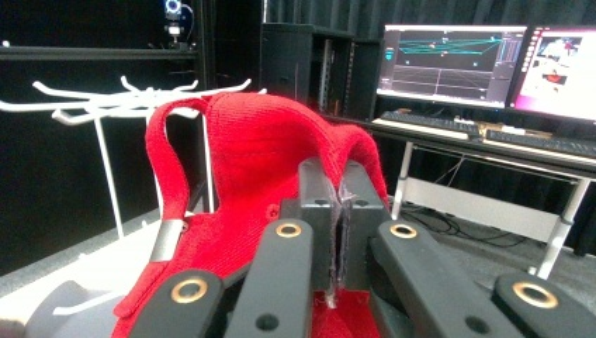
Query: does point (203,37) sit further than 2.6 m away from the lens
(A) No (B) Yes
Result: (A) No
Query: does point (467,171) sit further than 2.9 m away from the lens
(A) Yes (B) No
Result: (B) No
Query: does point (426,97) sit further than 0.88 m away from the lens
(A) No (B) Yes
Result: (B) Yes
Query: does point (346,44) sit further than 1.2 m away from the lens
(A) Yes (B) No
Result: (A) Yes
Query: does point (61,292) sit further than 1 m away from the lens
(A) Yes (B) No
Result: (B) No
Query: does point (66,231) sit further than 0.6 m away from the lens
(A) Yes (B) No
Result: (A) Yes
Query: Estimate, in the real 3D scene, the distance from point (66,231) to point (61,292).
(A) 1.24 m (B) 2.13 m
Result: (A) 1.24 m
